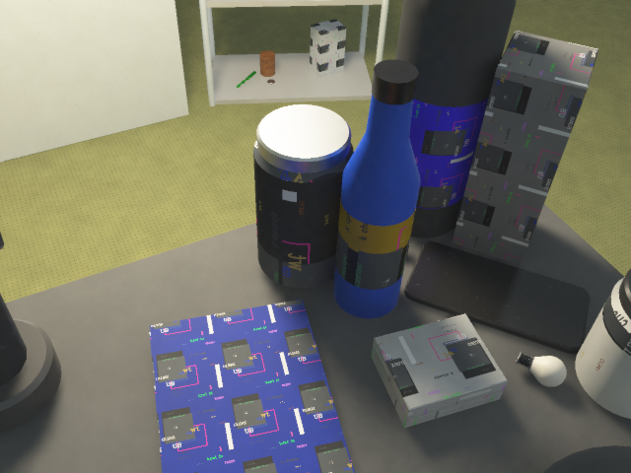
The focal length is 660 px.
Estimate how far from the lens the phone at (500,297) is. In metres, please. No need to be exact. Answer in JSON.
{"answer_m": 0.59}
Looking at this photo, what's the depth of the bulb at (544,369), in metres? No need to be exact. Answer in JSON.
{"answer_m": 0.53}
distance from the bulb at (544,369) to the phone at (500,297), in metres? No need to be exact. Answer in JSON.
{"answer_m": 0.09}
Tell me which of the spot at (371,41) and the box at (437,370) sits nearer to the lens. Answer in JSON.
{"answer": "box at (437,370)"}
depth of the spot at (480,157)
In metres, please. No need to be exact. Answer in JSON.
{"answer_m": 0.57}
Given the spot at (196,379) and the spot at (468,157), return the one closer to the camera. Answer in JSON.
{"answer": "spot at (196,379)"}
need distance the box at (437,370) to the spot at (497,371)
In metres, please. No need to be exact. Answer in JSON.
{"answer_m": 0.05}
